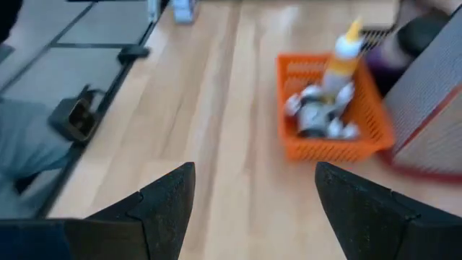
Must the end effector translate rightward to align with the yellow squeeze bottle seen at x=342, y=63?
Yes.

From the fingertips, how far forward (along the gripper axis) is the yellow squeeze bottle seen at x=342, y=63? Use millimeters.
195 millimeters from the fingertips.

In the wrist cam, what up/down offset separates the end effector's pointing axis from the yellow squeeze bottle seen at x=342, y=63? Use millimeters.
Shift 34 millimeters up to line up.

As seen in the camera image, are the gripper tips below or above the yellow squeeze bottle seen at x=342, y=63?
In the camera image, the gripper tips are below the yellow squeeze bottle seen at x=342, y=63.

